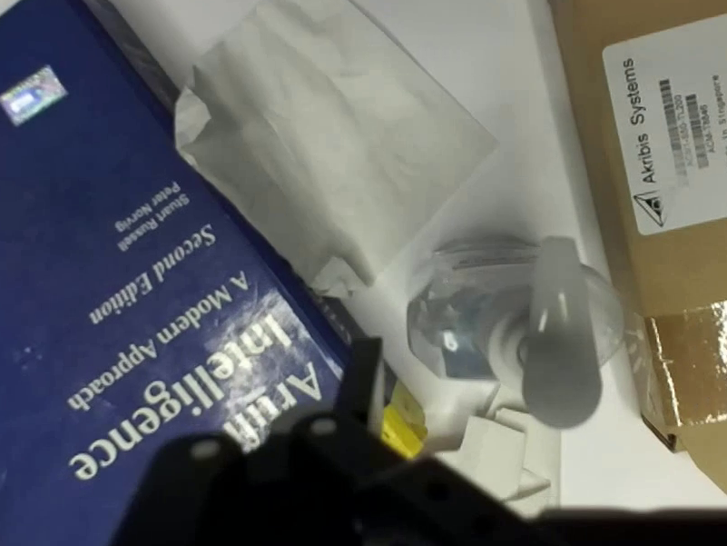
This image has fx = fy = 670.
Looking at the white sticker seen at 686,124 and the folded napkin seen at 496,455, the one further back is the folded napkin.
The vector from the surface at 49,505 to the blue book seen at 56,232 has a length of 5 inches.
The camera's distance to the blue book seen at 56,232 comes out to 11 inches.
Looking through the camera, the surface at 21,192 is about 11 inches away.
The surface at 162,332 and the folded napkin seen at 496,455 are 6 inches apart.
From the viewpoint of this photo, the surface at 376,464 is 4 inches away.
